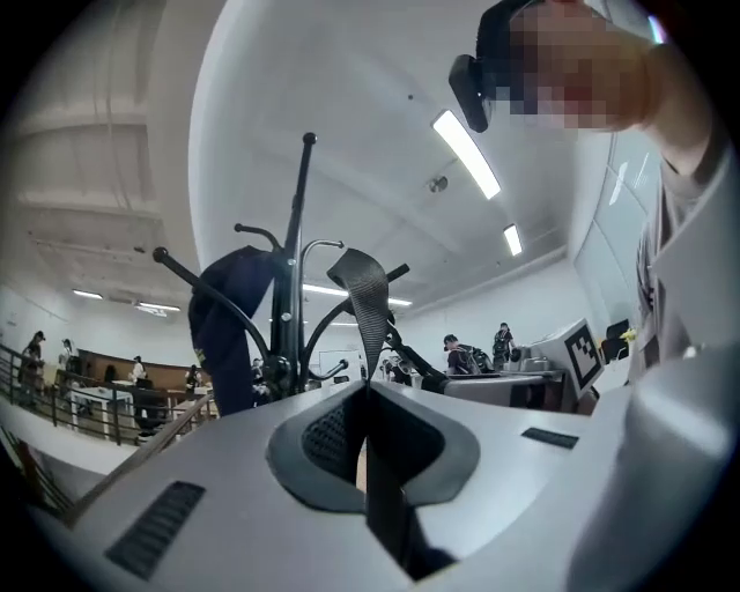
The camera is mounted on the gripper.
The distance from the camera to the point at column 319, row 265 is 357.0 centimeters.
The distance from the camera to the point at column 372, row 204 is 240.8 centimeters.
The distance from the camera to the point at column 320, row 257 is 331.7 centimeters.
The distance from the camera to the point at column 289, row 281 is 24.6 centimeters.
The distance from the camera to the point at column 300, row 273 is 26.4 centimeters.
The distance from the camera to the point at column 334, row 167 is 178.4 centimeters.
